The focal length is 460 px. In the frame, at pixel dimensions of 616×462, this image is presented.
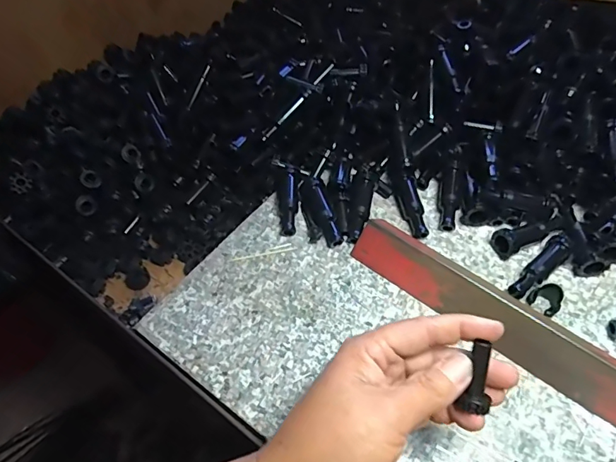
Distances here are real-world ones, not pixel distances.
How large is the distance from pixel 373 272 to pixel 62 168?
0.311 meters

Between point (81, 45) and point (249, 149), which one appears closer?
point (249, 149)

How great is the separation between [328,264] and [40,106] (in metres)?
0.332

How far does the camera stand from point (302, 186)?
0.435m

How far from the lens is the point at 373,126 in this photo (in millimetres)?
441

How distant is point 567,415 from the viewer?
31.7 cm

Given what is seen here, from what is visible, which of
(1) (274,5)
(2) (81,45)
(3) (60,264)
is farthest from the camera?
(1) (274,5)

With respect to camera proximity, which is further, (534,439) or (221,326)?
(221,326)

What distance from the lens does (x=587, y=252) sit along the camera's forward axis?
371 mm

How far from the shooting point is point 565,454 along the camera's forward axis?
30.2 centimetres

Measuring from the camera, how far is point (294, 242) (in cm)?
40.5

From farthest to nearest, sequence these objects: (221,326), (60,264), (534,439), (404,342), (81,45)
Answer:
1. (81,45)
2. (60,264)
3. (221,326)
4. (534,439)
5. (404,342)

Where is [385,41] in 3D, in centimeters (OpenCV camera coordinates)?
(8.1, -19.6, 47.3)

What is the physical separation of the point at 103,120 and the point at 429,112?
32.2cm

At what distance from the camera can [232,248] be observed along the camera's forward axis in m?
0.401

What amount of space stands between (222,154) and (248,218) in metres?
0.065

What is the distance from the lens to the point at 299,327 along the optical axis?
356mm

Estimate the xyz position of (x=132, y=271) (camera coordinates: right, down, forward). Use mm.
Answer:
(-158, 36, 411)

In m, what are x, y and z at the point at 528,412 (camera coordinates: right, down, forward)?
(0.154, 0.126, 0.318)

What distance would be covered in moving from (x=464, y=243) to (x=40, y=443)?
1110 mm

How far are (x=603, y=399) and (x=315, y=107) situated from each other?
13.42 inches

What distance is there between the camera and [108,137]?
443mm

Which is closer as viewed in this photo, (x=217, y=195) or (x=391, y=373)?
(x=391, y=373)
